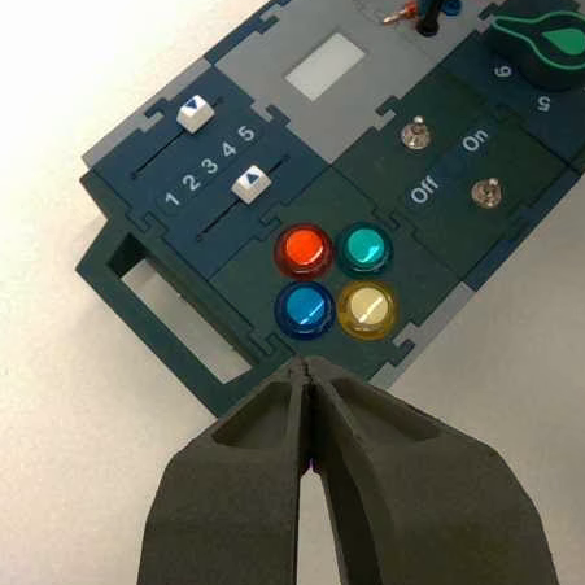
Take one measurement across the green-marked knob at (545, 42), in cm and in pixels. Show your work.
Real span: about 4.4 cm
Opposite edges: (543, 14), (549, 89)
Span in pixels = sqrt((549 - 543)^2 + (89 - 14)^2) = 75 px
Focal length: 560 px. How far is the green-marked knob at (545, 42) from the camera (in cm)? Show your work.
Depth = focal length * real span / span in pixels = 560 * 4.4 / 75 = 32.9 cm
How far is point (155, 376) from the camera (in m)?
0.38
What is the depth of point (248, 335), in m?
0.30
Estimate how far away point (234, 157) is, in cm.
33.0
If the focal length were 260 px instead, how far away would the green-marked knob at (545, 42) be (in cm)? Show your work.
Depth = focal length * real span / span in pixels = 260 * 4.4 / 75 = 15.3 cm
